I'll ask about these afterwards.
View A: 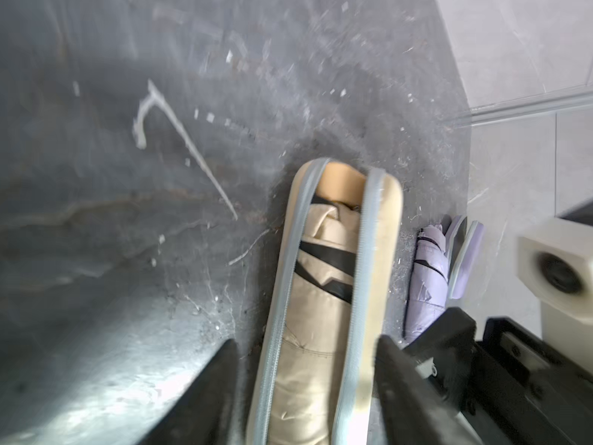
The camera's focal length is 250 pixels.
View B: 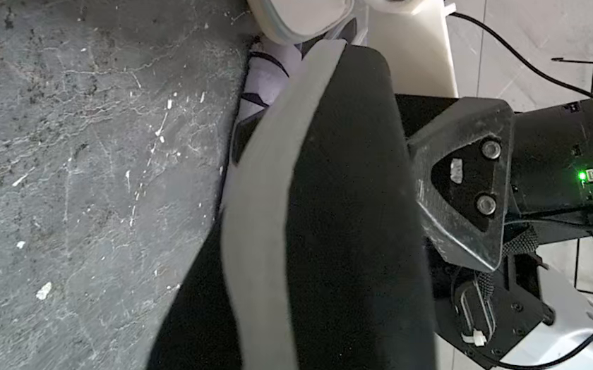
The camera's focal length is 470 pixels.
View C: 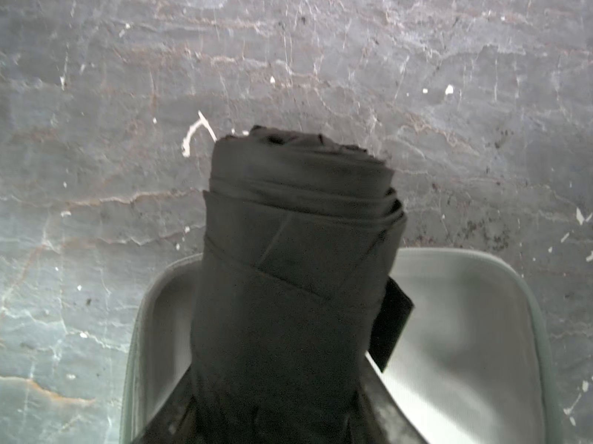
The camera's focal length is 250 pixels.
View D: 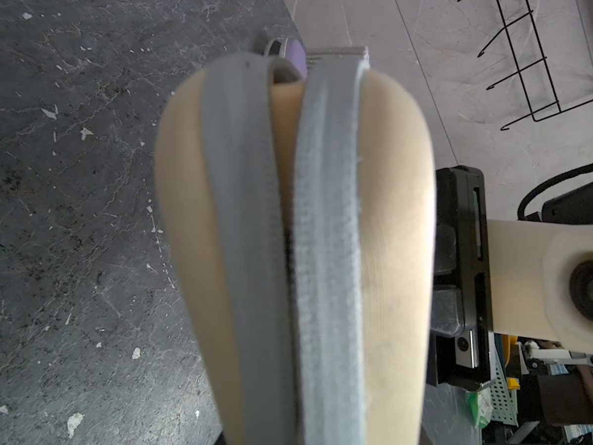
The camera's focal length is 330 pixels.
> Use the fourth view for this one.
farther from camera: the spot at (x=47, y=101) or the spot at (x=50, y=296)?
spot at (x=47, y=101)
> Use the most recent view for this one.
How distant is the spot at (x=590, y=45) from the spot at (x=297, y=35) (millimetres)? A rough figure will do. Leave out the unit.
511
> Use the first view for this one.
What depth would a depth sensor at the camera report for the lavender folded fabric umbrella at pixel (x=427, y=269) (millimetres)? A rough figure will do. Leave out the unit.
339
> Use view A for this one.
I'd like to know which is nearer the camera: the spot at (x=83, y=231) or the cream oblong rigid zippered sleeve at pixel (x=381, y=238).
spot at (x=83, y=231)
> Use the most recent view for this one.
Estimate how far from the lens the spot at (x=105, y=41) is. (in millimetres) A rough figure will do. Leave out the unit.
327
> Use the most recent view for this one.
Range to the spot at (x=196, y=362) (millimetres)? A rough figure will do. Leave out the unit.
298
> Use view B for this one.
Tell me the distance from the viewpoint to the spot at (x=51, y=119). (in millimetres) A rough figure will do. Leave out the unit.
207
